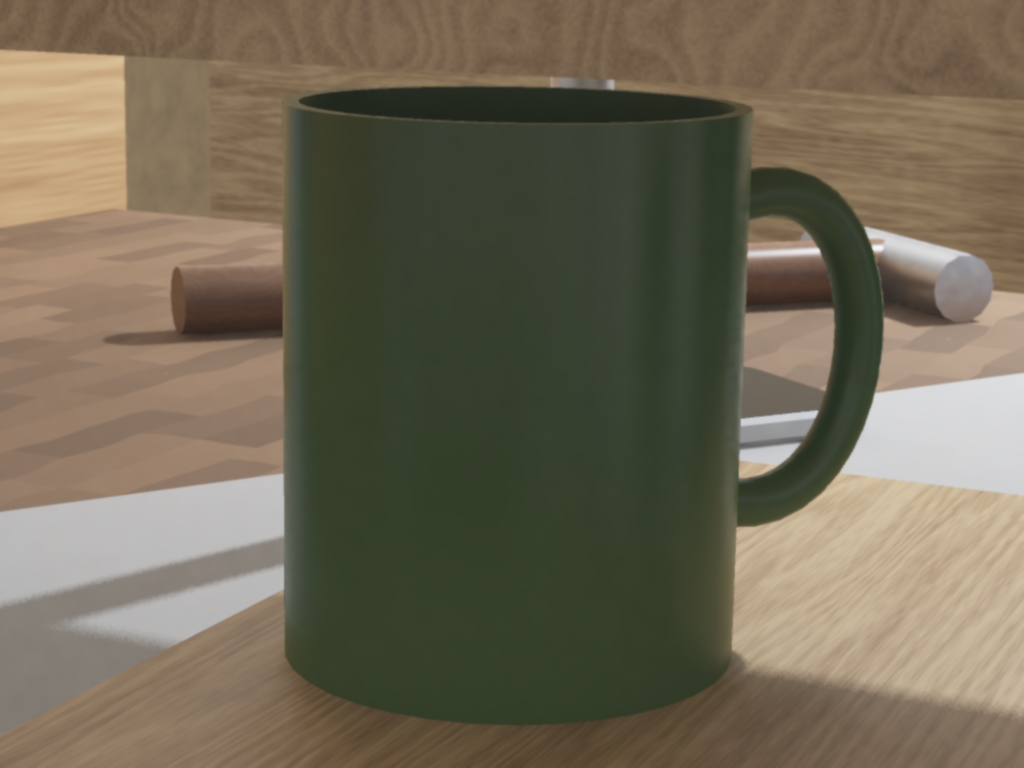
From the camera, how far is the spot at pixel (533,259) (centimetres)? Digits only.
Answer:
36.4
From the camera, how far is the mug at pixel (534,393) (centimetres)? Digits only.
Answer:
36.9
From the camera, how far is the spot at pixel (449,754) (centimetres)? Digits only.
Answer:
36.7
From the camera, how far is the spot at pixel (596,110) (centimetres)? Digits only.
Answer:
43.9
From the camera, how far is the spot at pixel (661,65) (centimetres)? Digits only.
Answer:
24.1
